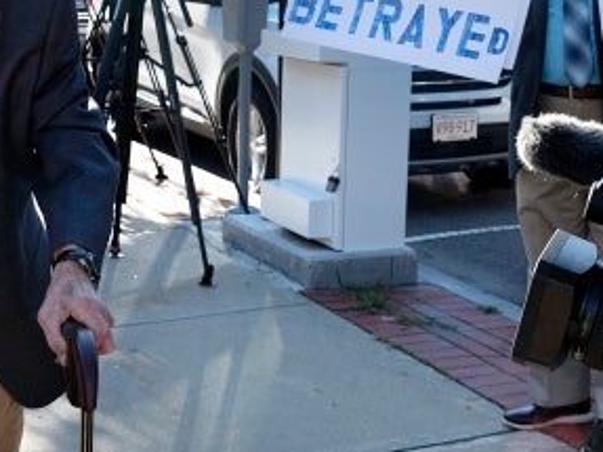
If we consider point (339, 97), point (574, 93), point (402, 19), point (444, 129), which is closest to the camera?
point (574, 93)

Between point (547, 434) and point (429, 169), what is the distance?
11.3 ft

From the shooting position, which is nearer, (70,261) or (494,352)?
(70,261)

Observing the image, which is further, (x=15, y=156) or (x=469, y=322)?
(x=469, y=322)

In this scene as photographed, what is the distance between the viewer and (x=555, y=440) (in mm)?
4130

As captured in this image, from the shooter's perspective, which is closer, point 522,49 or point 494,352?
point 522,49

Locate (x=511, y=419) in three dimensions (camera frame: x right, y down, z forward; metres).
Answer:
(0.68, 0.62, 4.20)

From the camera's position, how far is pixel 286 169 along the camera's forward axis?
610 cm

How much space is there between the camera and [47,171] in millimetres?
2406

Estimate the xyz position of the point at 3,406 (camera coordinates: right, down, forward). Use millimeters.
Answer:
(-580, 351, 2477)

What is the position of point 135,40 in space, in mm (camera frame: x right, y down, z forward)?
(-752, -838, 5770)

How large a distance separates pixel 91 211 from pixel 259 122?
561 centimetres

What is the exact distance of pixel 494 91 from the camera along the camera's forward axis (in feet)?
25.0

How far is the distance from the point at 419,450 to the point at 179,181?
4405 millimetres

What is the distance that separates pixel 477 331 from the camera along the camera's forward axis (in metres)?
5.20

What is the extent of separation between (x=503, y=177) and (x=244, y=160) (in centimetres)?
243

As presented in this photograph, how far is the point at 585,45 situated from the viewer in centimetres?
390

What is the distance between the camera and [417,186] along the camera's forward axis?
8582 millimetres

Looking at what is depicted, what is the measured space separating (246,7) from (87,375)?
4308mm

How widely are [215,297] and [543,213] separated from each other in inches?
74.3

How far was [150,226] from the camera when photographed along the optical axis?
677 cm

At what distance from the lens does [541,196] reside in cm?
400

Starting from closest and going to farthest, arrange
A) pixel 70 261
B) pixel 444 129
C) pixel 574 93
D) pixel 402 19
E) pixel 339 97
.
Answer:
1. pixel 70 261
2. pixel 574 93
3. pixel 402 19
4. pixel 339 97
5. pixel 444 129
